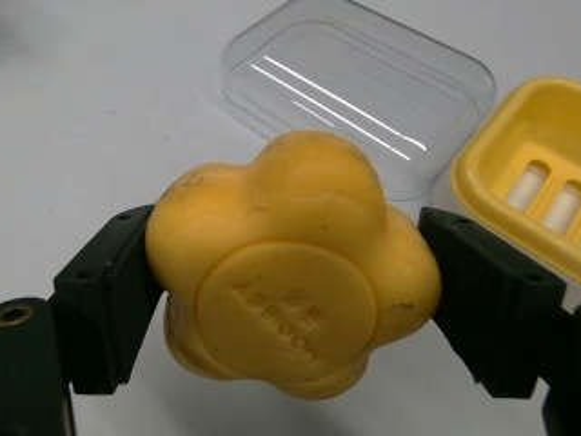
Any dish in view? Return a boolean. True
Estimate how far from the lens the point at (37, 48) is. The distance between the lens and the point at (37, 48) is 228 millimetres.
